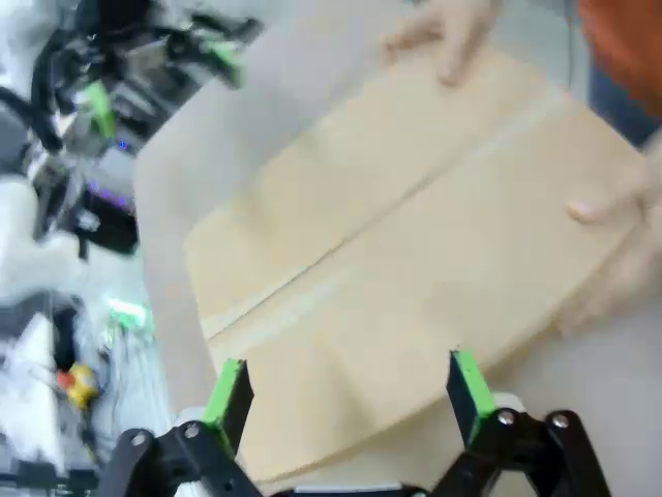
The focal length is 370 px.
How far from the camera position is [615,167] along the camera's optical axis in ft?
0.616

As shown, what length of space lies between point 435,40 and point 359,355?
10.87 inches

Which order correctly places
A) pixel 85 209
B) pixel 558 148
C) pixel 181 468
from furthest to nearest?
pixel 85 209
pixel 558 148
pixel 181 468

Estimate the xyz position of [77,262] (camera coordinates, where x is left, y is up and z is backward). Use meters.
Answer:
(0.465, -0.011, -0.577)

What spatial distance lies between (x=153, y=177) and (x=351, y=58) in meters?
0.416

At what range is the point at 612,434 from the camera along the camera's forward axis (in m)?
0.211

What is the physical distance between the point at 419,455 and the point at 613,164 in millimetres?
267

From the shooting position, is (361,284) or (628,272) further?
(361,284)

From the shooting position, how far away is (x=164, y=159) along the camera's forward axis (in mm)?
645

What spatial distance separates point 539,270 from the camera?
0.647ft

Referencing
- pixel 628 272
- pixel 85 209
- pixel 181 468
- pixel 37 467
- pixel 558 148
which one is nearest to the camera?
pixel 181 468

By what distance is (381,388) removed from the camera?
0.722ft

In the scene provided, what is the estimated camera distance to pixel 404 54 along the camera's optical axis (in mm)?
306

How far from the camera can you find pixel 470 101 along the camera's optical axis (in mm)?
257

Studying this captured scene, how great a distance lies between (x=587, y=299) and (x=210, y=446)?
21.0 centimetres

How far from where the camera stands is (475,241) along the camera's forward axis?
0.728ft

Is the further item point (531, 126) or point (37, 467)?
point (37, 467)

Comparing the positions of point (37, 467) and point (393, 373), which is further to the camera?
point (37, 467)

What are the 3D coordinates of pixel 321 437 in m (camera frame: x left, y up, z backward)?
(0.007, -0.119, -0.229)

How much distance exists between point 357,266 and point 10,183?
2.292 feet

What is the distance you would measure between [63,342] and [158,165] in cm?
89.2

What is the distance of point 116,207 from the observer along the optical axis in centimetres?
194.0

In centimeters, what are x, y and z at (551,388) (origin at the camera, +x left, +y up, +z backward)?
(-17.5, -10.5, -25.0)
